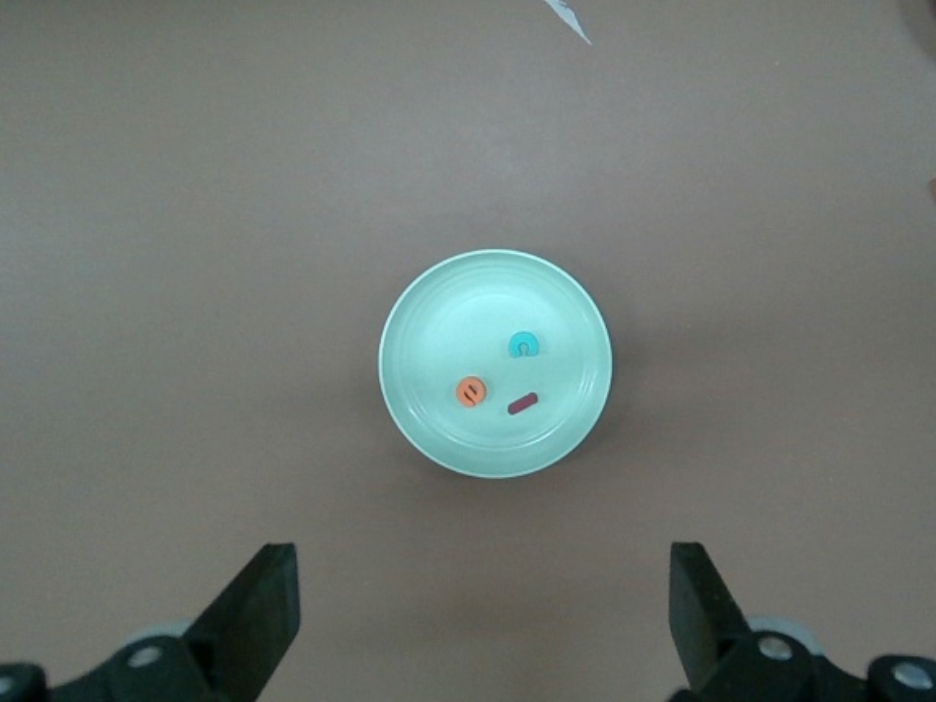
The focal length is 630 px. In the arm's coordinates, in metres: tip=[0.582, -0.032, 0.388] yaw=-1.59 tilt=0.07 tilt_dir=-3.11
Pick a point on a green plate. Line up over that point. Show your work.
Green plate: at (422, 411)
Spot straight below the gripper: (512, 321)
Error right in the image ~ -0.081 m
Error up in the image ~ -0.076 m
Image right, in the arm's axes = (cos(yaw), sin(yaw)) = (cos(-1.59), sin(-1.59)) = (-0.019, -1.000)
Image up, in the arm's axes = (-sin(yaw), cos(yaw)) = (1.000, -0.019)
Move = error right * image right + error up * image up = -0.081 * (-0.019, -1.000) + (-0.076) * (1.000, -0.019) = (-0.074, 0.082) m
Goal = tip + move = (0.582, -0.032) + (-0.074, 0.082) = (0.508, 0.050) m
Distance to move = sqrt((-0.074)**2 + 0.082**2) = 0.110 m
Lined up to begin with (within 0.02 m)? 0.110 >= 0.02, so no
